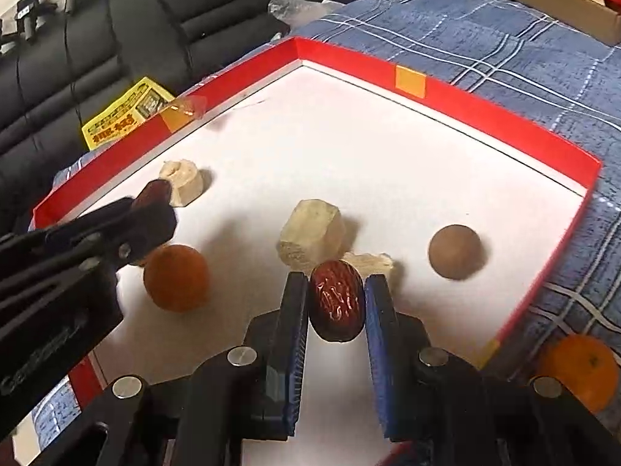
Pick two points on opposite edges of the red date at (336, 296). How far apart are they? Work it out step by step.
Actual size ≈ 2.6 cm
Edge pixels: (336, 260), (336, 341)
Apparent size = 341 - 260 = 81 px
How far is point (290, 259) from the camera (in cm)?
17.3
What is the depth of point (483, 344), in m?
0.140
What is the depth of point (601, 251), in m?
0.153
